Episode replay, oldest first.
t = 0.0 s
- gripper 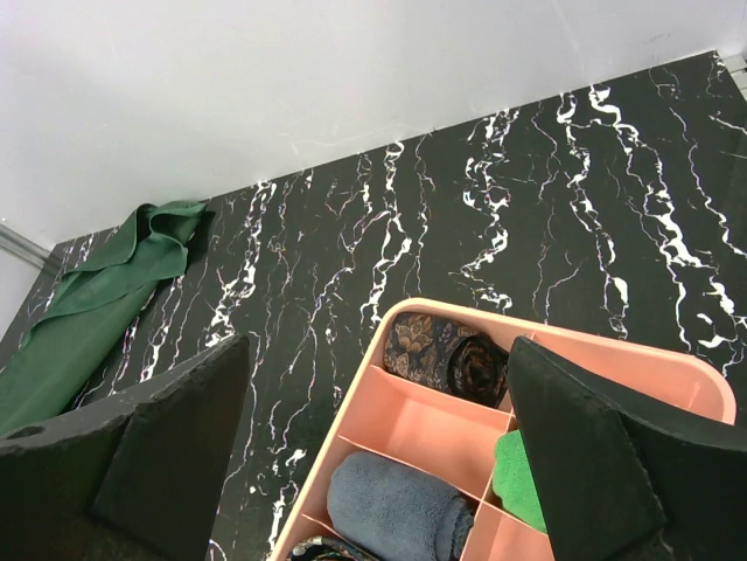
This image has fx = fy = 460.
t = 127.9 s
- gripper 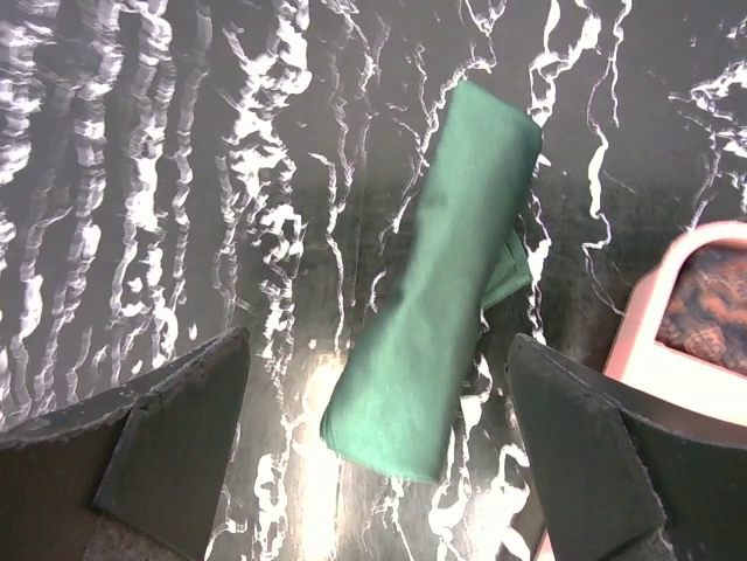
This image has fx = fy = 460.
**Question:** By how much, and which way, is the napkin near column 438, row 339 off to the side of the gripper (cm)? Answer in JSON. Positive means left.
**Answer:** {"left_cm": -4}

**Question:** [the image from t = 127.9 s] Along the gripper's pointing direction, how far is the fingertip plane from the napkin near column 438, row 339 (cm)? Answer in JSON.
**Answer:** {"estimate_cm": 7}

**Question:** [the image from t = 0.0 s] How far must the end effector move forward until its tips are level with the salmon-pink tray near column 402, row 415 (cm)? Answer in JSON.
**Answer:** {"estimate_cm": 9}

